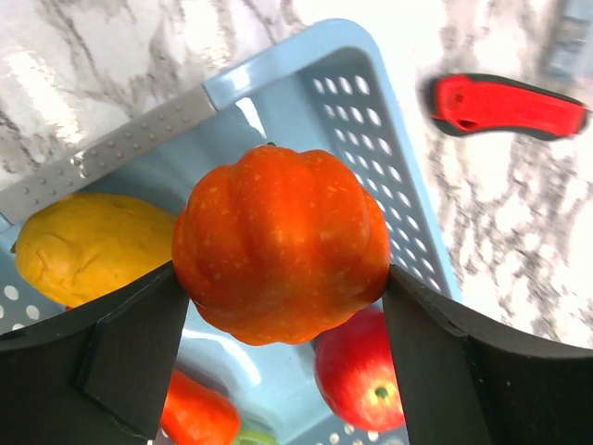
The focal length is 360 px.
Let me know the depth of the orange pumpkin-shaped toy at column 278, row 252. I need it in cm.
Approximately 10.5 centimeters.
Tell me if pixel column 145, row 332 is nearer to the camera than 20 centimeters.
yes
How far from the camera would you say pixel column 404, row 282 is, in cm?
Its depth is about 11.9 centimeters.
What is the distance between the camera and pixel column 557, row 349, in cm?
Estimated at 6.3 centimeters.
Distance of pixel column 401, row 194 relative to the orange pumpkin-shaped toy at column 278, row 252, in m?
Looks like 0.098 meters.
